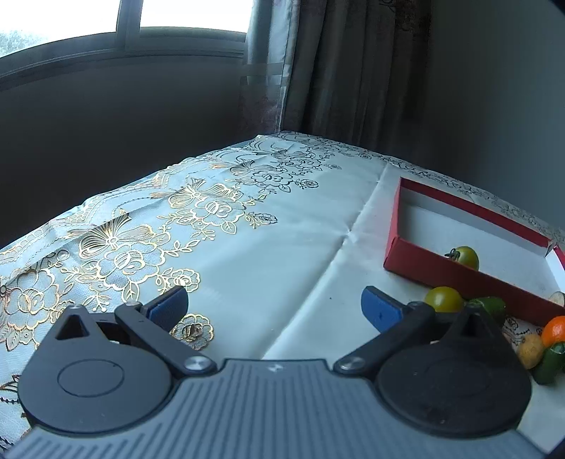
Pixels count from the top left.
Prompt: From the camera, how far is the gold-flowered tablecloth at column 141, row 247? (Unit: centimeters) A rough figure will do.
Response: 21

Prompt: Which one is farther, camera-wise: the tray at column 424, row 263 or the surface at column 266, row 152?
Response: surface at column 266, row 152

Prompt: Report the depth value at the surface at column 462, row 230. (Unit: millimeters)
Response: 300

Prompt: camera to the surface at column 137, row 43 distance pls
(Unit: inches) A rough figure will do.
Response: 20

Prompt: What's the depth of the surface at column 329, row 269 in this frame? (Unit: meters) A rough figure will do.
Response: 0.22

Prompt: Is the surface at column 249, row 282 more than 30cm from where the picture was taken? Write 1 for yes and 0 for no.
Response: 0

